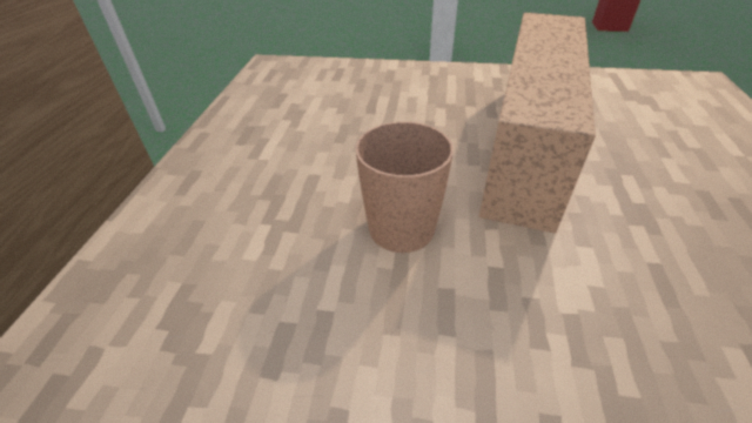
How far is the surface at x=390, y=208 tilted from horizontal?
85 deg

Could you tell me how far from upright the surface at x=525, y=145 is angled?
0 deg

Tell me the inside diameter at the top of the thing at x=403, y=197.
6.2 cm

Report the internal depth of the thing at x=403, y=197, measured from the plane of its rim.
7.3 cm

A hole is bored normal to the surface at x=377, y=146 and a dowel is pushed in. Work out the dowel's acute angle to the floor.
3 deg

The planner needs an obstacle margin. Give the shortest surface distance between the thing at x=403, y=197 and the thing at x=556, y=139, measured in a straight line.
3.1 cm

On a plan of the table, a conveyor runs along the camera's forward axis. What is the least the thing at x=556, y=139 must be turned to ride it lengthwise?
20 deg

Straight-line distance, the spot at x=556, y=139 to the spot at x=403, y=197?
10.7 cm

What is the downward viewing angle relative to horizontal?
43 deg

